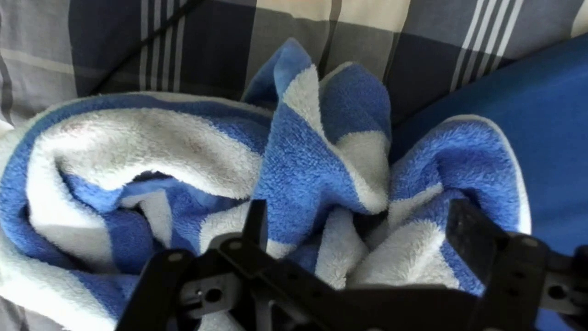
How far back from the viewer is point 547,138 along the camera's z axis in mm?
313

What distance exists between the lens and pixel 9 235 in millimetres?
235

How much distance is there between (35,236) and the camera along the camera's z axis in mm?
243

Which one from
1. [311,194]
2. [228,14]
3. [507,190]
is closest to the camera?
[311,194]

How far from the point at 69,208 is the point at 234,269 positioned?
17.0 centimetres

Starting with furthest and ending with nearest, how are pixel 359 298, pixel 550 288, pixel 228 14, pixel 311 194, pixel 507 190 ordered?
1. pixel 228 14
2. pixel 507 190
3. pixel 311 194
4. pixel 550 288
5. pixel 359 298

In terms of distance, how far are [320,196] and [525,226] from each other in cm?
16.1

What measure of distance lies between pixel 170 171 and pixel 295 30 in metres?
0.18

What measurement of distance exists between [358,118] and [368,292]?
18.2 centimetres

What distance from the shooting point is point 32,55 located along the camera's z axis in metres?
0.31

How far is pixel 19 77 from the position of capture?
32.5cm

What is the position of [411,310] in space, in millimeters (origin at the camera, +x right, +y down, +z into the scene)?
(30, 37, 87)

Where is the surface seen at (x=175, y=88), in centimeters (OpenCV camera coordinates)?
(-11.5, -7.5, 32.0)

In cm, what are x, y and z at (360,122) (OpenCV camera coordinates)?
(4.9, -3.4, 25.8)

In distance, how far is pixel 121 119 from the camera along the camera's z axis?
0.20m

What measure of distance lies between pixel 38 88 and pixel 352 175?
320 mm

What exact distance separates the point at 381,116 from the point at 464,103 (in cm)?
9.2

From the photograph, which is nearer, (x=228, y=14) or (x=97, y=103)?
(x=97, y=103)

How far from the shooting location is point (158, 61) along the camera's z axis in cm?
31.3

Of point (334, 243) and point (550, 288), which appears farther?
point (334, 243)

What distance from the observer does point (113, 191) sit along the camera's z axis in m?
0.20

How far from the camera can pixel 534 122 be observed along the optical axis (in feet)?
1.01

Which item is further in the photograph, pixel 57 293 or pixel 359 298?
pixel 57 293
